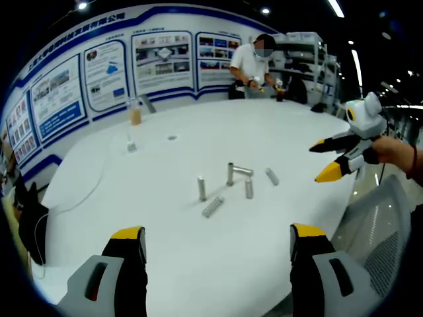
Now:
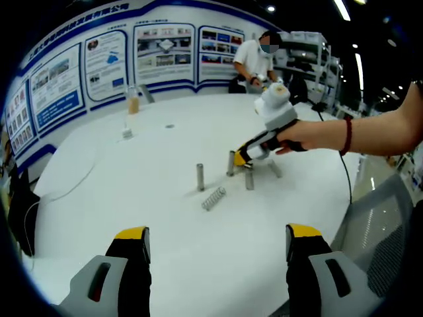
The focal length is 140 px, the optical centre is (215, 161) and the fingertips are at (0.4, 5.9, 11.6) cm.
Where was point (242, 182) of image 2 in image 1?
[242, 191]
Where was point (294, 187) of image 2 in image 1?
[291, 193]
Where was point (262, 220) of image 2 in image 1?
[260, 226]
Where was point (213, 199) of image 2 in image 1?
[213, 207]
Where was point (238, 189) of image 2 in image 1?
[238, 198]
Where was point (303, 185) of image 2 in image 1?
[299, 190]
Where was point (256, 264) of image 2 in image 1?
[256, 265]
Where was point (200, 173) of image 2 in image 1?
[201, 185]
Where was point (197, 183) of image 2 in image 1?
[199, 194]
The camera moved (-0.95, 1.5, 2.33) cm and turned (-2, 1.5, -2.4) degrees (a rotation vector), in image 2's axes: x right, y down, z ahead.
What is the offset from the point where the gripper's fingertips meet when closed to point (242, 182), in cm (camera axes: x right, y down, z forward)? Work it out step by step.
Same point in image 1: (242, 191)
Lens distortion: small
Without the rotation = (242, 191) rotated by (2, -1.5, 2.4) degrees = (237, 187)
Shift in x = 237 - 242 = -5 px, too small to triangulate
Depth ≈ 28.9 cm
Right of the camera ≈ 5.9 cm
Down from the camera ≈ 4.4 cm
From the fingertips = (right, down, depth) - fingertips = (5.9, 4.4, 28.9) - (0.4, 5.9, 11.6) = (5.5, -1.5, 17.3) cm
Would the fingertips close on that exact spot? no
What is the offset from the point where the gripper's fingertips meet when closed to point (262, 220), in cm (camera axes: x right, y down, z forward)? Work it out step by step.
Same point in image 1: (260, 226)
Lens distortion: too large to triangulate
Depth ≈ 21.3 cm
Right of the camera ≈ 7.9 cm
Down from the camera ≈ 10.0 cm
From the fingertips = (right, down, depth) - fingertips = (7.9, 10.0, 21.3) - (0.4, 5.9, 11.6) = (7.5, 4.1, 9.7) cm
Would the fingertips close on that exact spot? no
